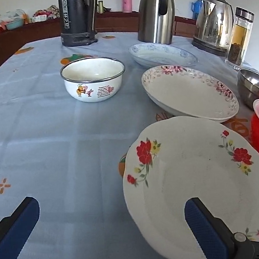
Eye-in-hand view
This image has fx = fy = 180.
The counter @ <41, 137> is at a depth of 0.218 metres.
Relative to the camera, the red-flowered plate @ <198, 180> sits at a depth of 0.180 metres.
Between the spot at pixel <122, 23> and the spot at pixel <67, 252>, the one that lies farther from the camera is the spot at pixel <122, 23>.
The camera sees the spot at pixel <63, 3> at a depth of 0.432 metres.
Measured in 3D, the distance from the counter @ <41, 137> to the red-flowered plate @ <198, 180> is 0.207 metres.
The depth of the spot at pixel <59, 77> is 0.349 metres.
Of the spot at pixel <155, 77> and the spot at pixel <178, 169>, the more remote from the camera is the spot at pixel <155, 77>.
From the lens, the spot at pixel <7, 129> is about 0.227 metres away.
